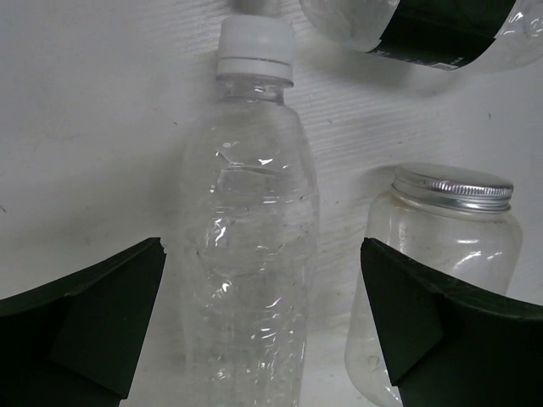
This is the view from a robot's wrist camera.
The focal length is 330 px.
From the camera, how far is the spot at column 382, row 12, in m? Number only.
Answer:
0.122
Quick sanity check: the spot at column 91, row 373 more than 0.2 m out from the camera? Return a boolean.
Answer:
false
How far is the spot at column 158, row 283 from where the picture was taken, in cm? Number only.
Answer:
14.5
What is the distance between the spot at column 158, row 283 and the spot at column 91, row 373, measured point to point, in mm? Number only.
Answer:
54
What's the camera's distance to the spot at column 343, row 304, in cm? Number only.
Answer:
21.6
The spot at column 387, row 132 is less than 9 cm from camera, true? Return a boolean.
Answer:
false
